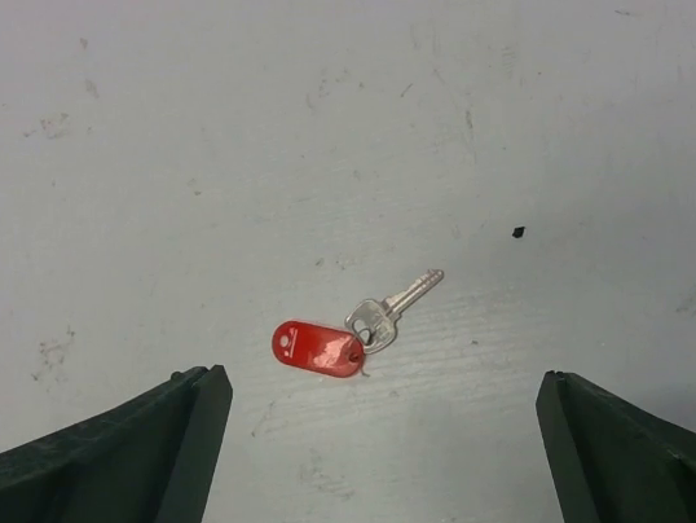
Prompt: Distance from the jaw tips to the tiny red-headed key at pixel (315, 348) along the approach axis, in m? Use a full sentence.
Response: The approach-axis offset between the TCP and the tiny red-headed key at pixel (315, 348) is 0.081 metres.

